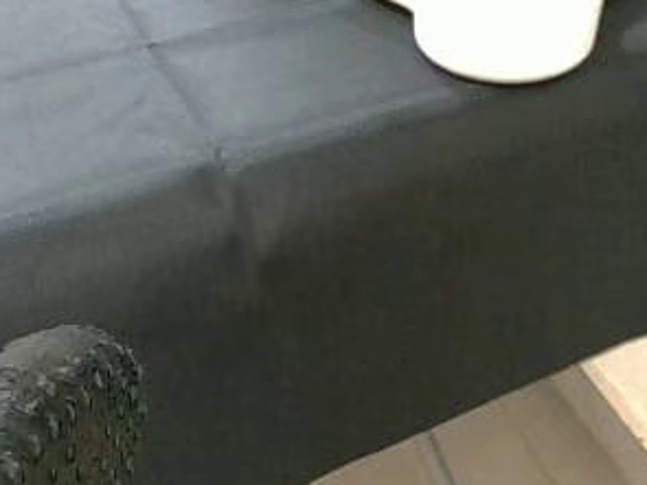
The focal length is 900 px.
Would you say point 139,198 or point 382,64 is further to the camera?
point 382,64

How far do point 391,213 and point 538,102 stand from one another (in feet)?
0.166

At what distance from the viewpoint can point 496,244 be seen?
24.1cm

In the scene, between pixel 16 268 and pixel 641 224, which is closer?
pixel 16 268

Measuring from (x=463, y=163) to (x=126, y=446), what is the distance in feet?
0.499

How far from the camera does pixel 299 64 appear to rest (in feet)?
0.830

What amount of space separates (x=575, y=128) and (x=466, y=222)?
3.9 centimetres

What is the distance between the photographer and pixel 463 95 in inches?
9.28

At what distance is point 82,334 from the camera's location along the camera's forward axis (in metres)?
0.093

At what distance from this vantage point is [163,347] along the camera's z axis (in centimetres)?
21.7

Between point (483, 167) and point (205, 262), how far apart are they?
0.076 metres

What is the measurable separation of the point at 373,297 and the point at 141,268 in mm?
60

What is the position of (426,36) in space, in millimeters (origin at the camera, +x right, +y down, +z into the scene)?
(28, -55, 242)

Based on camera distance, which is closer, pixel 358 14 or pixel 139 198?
pixel 139 198

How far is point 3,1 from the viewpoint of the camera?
293 mm

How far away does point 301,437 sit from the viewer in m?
0.238

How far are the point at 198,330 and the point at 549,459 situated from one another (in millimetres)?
776

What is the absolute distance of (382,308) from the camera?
9.22 inches

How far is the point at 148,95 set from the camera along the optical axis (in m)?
0.245

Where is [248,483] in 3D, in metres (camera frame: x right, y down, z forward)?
(-0.020, 0.064, 0.237)

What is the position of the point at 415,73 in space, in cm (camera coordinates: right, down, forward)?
(2.5, -4.5, 24.4)
